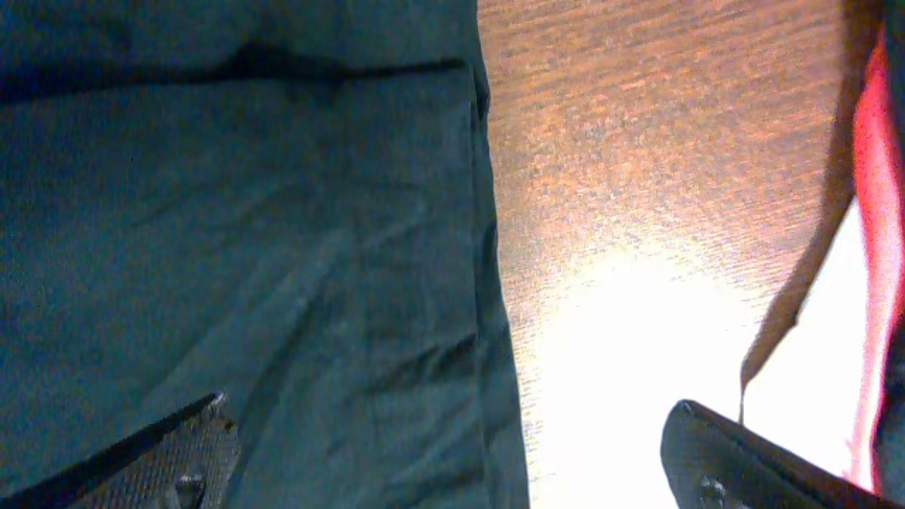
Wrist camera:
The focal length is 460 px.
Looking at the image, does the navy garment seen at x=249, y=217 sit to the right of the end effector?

No

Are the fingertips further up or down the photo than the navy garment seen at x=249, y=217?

Down

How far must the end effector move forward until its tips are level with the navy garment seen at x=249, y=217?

About 10.5 centimetres

